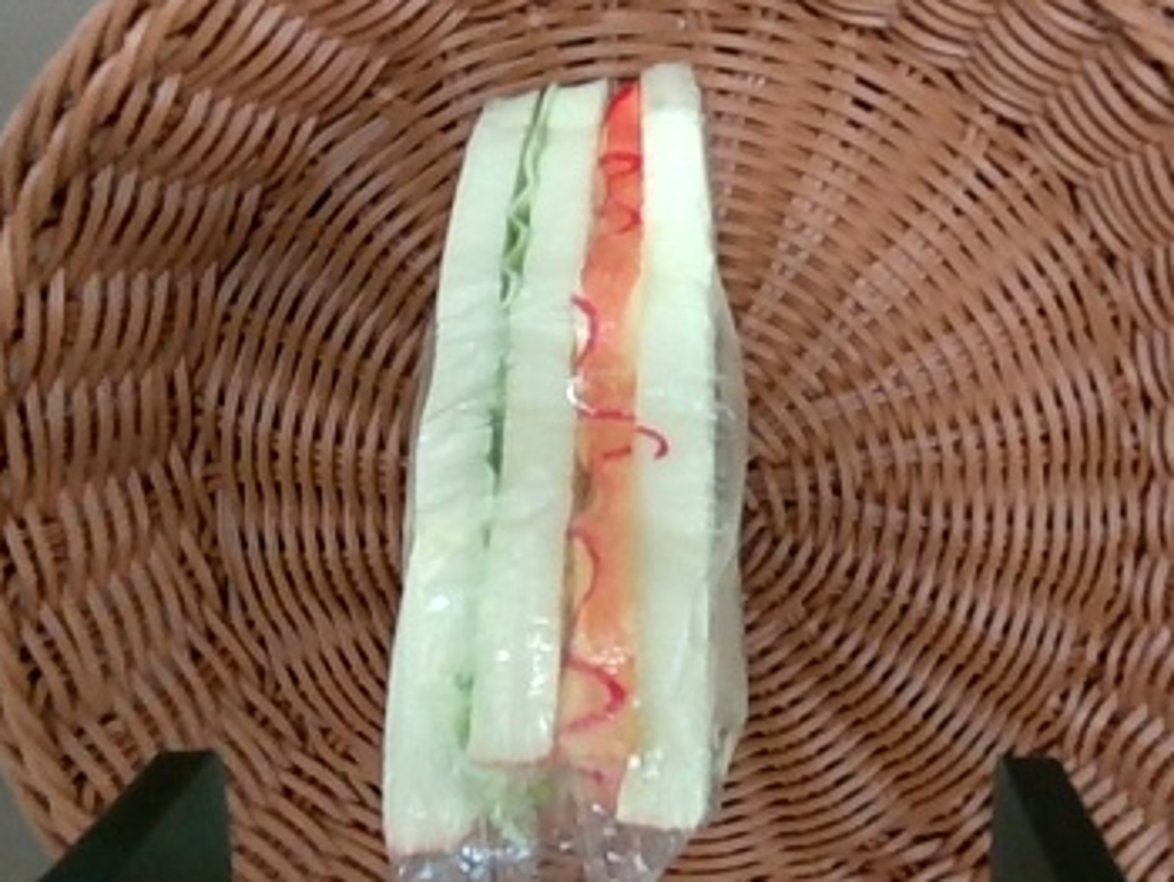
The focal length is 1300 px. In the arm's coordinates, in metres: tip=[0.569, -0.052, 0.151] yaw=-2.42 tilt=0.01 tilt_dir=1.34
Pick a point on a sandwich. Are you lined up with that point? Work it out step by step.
Sandwich: pixel (568, 494)
Where the gripper would land: (634, 680)
Offset right in the picture ≈ -0.011 m
Offset up in the picture ≈ 0.023 m
Picture right, in the arm's axes = (cos(yaw), sin(yaw)) = (cos(-2.42), sin(-2.42)) = (-0.751, -0.661)
Picture up, in the arm's axes = (-sin(yaw), cos(yaw)) = (0.661, -0.751)
Move = offset right × picture right + offset up × picture up = -0.011 × (-0.751, -0.661) + 0.023 × (0.661, -0.751) = (0.023, -0.010) m
Goal = tip + move = (0.569, -0.052) + (0.023, -0.010) = (0.592, -0.062) m
Length of the move = √(0.023² + (-0.010)²) = 0.025 m
Lined up (within 0.02 m)? 0.025 ≥ 0.02, so no
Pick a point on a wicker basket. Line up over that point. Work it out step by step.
Wicker basket: pixel (1078, 410)
Where the gripper would land: (634, 680)
Offset right in the picture ≈ 0.094 m
Offset up in the picture ≈ 0.017 m
Picture right, in the arm's axes = (cos(yaw), sin(yaw)) = (cos(-2.42), sin(-2.42)) = (-0.751, -0.661)
Picture up, in the arm's axes = (-sin(yaw), cos(yaw)) = (0.661, -0.751)
Move = offset right × picture right + offset up × picture up = 0.094 × (-0.751, -0.661) + 0.017 × (0.661, -0.751) = (-0.059, -0.075) m
Goal = tip + move = (0.569, -0.052) + (-0.059, -0.075) = (0.510, -0.127) m
Length of the move = √((-0.059)² + (-0.075)²) = 0.095 m
Lined up before moving (within 0.02 m)? 0.095 ≥ 0.02, so no
